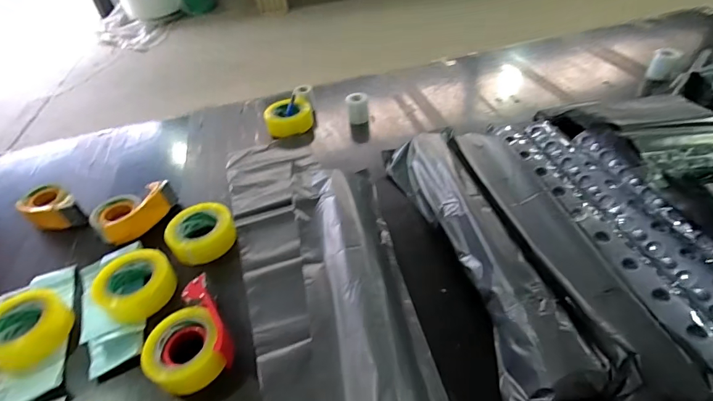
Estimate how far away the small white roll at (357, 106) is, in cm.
114.6
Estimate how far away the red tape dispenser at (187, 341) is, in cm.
64.3
